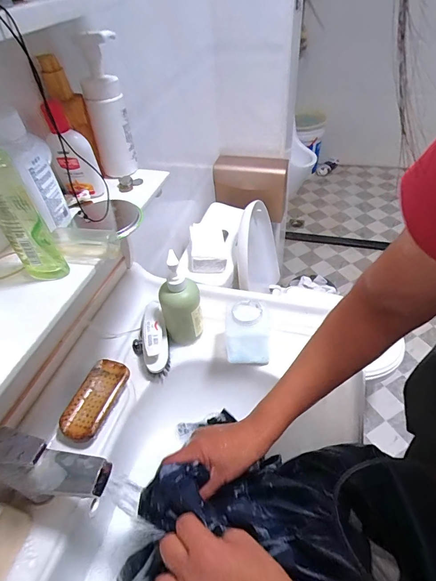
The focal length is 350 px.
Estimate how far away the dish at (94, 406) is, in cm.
53.4
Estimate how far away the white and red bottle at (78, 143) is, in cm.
43.2
